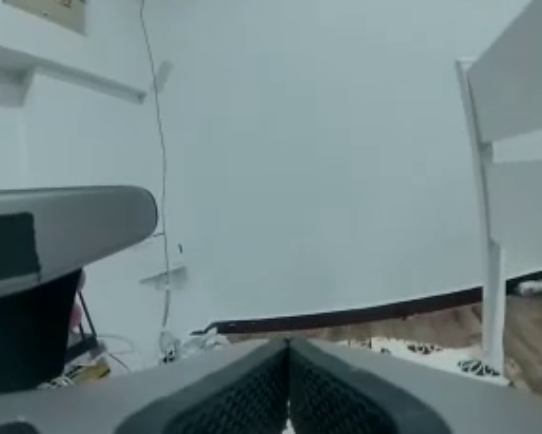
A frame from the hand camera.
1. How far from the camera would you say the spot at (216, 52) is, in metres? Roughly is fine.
1.37 metres.
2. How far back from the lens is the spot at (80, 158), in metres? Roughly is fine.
1.07 metres.
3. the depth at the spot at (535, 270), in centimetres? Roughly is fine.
103 centimetres.
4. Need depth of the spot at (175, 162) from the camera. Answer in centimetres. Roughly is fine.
152 centimetres.
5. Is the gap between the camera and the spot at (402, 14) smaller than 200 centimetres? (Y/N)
Y.
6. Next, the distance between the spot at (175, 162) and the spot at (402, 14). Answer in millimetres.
1371 millimetres.
